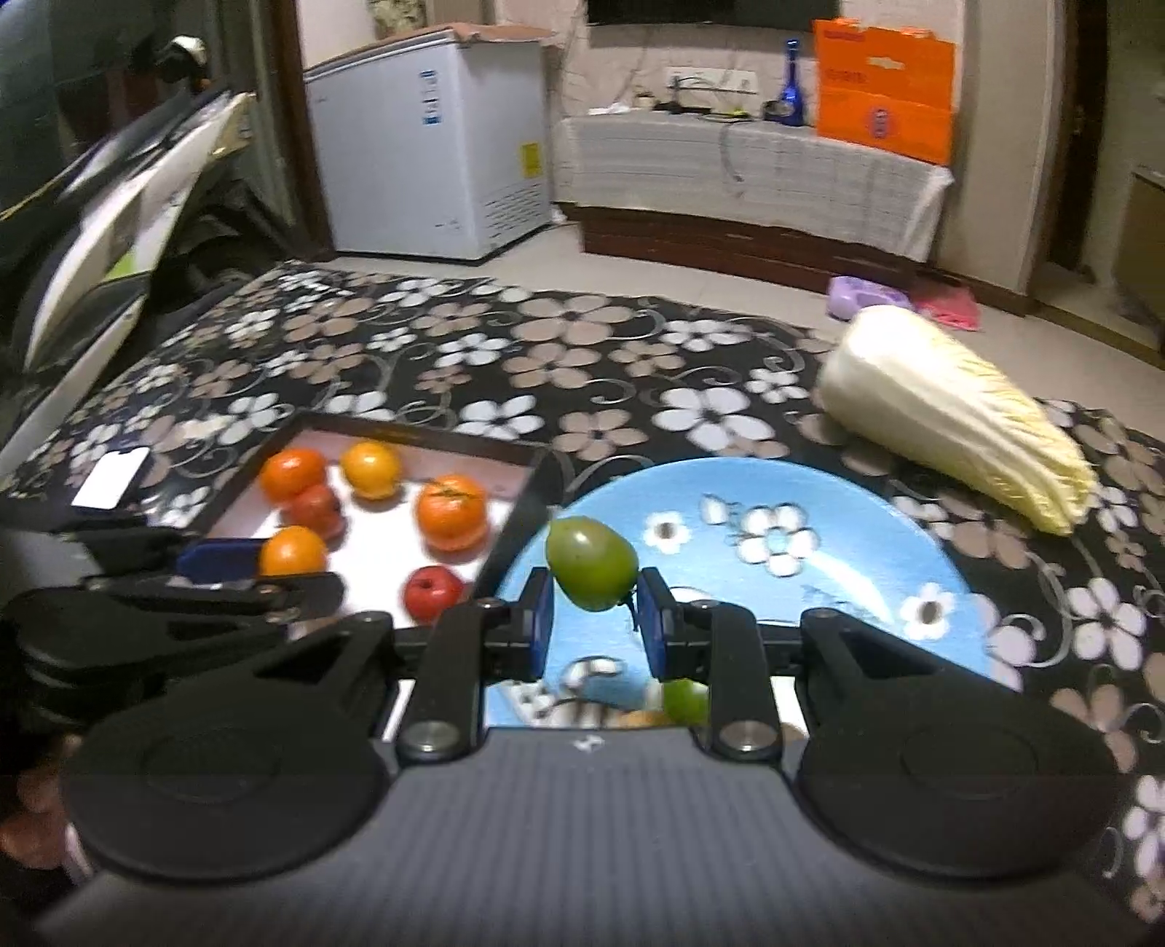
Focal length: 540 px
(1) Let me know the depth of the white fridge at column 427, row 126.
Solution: Roughly 153.8 centimetres from the viewpoint.
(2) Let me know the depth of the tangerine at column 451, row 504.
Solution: Roughly 25.7 centimetres from the viewpoint.
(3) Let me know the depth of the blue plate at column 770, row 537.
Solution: Roughly 25.9 centimetres from the viewpoint.
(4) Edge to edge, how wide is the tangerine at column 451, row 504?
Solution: About 3.6 centimetres.
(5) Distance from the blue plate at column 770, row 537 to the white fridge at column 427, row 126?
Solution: 182.4 centimetres
